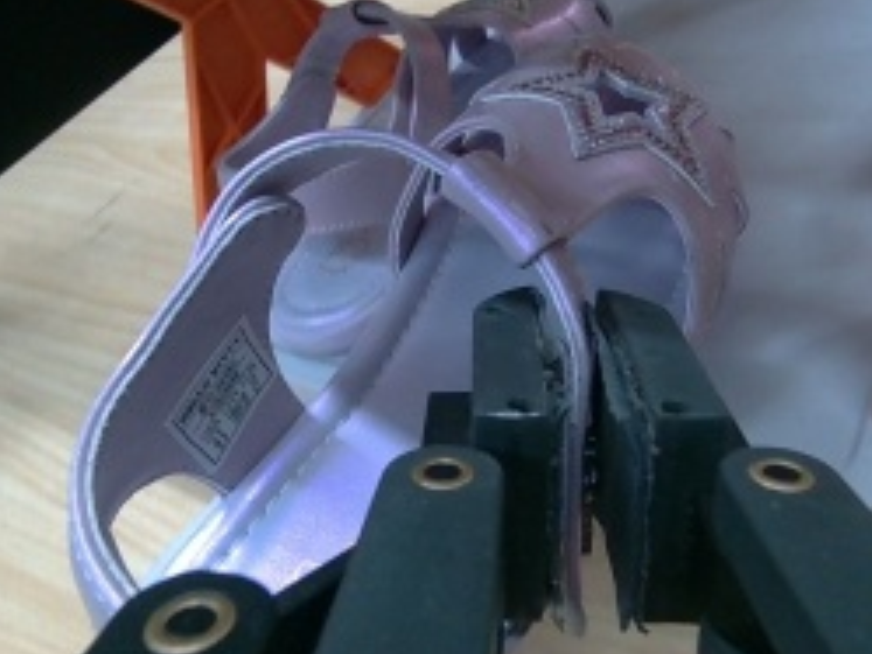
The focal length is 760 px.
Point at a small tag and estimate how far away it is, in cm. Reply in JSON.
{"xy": [225, 393], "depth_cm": 15.4}
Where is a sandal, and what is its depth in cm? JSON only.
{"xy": [579, 173], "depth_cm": 13.0}
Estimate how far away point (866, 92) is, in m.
0.23
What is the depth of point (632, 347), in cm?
9.1
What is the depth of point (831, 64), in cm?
25.0
